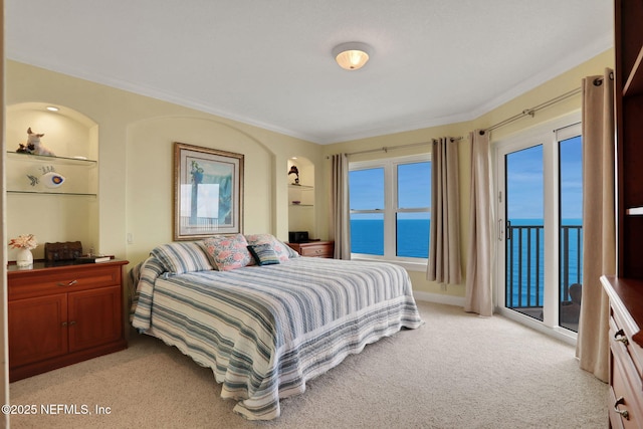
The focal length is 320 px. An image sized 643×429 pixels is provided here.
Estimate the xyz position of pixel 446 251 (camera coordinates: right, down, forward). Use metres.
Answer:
(1.71, 0.51, 4.32)

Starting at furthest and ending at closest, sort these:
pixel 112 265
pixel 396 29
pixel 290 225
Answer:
pixel 290 225 → pixel 112 265 → pixel 396 29

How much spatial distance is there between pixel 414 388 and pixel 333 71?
2748mm

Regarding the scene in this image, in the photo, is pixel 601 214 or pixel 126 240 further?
pixel 126 240

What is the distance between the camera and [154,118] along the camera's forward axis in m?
3.46

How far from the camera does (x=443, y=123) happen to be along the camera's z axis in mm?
4414

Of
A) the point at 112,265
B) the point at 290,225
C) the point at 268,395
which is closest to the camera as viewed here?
the point at 268,395

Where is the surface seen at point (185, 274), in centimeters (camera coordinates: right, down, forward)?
(-129, 57, 299)

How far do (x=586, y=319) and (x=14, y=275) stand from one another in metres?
4.32

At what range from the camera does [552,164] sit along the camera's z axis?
3.15 meters

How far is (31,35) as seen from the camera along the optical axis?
2.38 meters

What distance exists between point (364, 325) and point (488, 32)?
8.34 ft

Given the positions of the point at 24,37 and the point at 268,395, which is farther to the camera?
the point at 24,37

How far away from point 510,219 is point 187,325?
3703 mm

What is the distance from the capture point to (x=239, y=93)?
3.54 m

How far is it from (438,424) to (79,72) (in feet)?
13.1

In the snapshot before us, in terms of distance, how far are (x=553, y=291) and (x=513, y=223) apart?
37.1 inches

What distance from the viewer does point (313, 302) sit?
233 centimetres

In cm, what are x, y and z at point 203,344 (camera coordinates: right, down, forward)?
(-88, 96, 234)

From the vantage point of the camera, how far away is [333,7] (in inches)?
81.4

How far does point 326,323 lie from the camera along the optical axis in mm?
2406

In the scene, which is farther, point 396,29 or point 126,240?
point 126,240

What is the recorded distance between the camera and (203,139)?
13.0 ft
